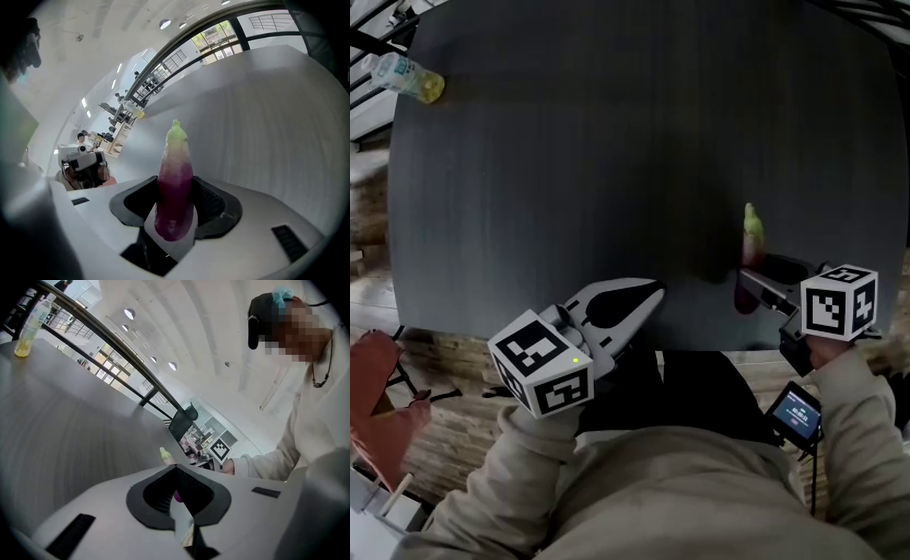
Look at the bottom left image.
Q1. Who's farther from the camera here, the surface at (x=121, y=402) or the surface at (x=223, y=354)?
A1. That would be the surface at (x=223, y=354).

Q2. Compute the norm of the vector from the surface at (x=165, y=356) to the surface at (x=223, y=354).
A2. Approximately 4.68 meters.

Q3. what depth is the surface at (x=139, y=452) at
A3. 0.30 meters.

